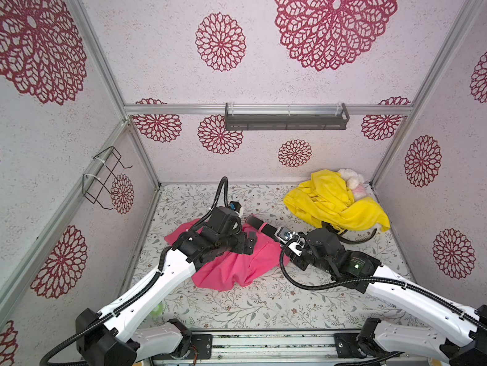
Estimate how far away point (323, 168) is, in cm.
119.2
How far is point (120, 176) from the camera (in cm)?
95.9
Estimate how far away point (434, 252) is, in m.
0.876
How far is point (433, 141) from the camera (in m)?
0.876
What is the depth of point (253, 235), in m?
0.676
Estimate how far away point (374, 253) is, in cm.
97.5
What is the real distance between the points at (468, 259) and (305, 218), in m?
0.571
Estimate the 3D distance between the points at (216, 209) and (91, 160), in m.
0.540
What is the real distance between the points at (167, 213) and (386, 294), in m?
0.951
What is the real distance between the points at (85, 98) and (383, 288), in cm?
101.9
